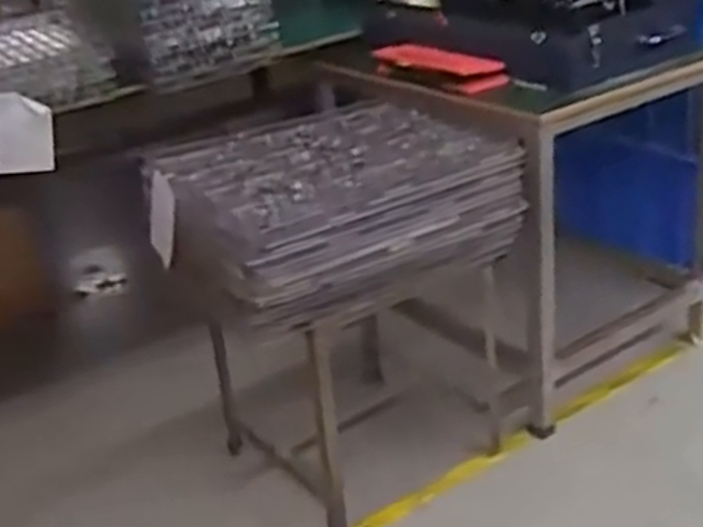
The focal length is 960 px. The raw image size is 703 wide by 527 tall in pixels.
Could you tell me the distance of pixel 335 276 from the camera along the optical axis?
1.517 metres

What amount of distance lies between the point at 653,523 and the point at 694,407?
588 millimetres

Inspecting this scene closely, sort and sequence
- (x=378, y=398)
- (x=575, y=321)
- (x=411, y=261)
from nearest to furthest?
(x=411, y=261) < (x=378, y=398) < (x=575, y=321)

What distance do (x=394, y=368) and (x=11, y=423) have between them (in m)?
0.895

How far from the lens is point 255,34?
1969 millimetres

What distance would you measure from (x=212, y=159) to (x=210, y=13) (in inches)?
13.99

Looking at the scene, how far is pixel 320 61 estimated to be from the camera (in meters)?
2.210

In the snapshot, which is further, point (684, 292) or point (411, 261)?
point (684, 292)

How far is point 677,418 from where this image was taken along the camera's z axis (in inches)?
79.82

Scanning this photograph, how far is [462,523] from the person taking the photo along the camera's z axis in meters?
1.738

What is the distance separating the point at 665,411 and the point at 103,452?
1232mm

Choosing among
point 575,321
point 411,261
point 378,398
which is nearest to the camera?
point 411,261

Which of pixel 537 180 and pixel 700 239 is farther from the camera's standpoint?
pixel 700 239

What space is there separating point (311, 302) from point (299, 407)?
43.5 centimetres

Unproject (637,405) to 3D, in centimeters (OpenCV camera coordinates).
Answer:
(61.7, 30.7, 205.7)

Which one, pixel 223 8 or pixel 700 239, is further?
pixel 700 239

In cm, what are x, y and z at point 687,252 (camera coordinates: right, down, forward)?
(80.5, -2.7, 228.2)

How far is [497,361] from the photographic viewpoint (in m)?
2.107

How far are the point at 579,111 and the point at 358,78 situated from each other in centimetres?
61.8

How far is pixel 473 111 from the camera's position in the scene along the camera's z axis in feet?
5.939

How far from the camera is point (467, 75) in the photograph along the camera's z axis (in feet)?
6.054

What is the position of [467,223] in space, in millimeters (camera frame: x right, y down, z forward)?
(197, -69, 1622)

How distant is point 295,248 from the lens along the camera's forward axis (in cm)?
149.2
